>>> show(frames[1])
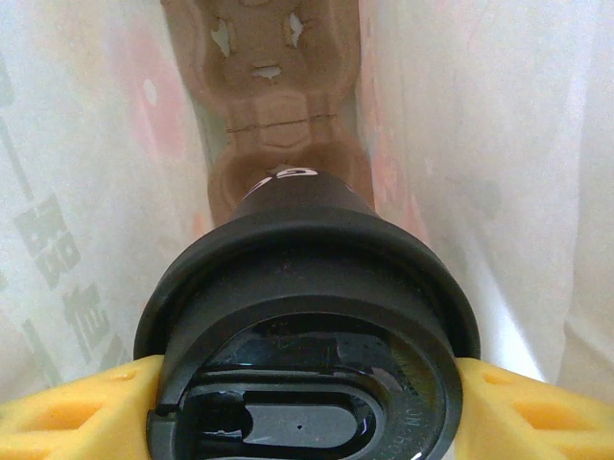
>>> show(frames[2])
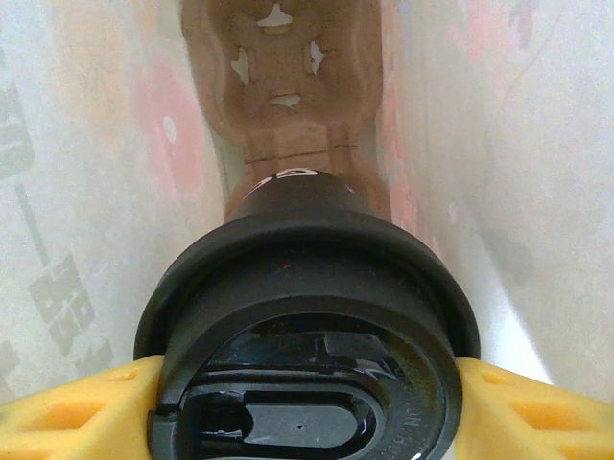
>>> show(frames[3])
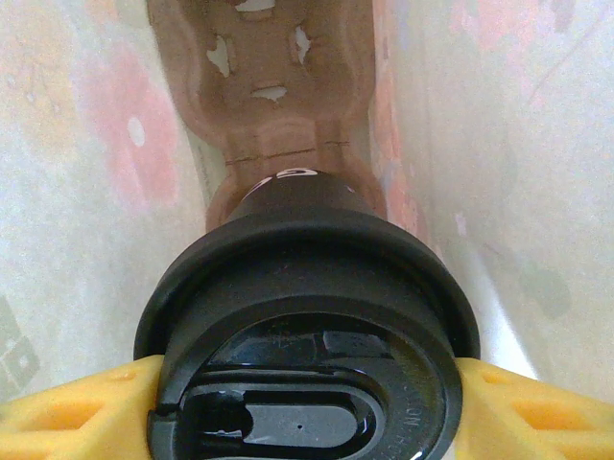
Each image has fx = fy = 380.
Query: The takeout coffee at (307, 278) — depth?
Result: 7.3 centimeters
